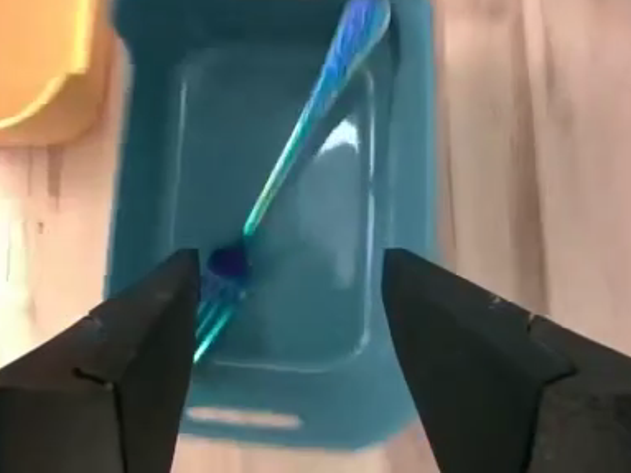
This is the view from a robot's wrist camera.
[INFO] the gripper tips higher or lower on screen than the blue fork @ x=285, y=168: lower
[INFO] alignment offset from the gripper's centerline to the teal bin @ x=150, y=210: left: 6 cm; down: 6 cm
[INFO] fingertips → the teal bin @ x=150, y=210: 19 cm
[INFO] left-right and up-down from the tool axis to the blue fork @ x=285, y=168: right: 1 cm; down: 4 cm
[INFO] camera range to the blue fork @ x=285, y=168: 30 cm
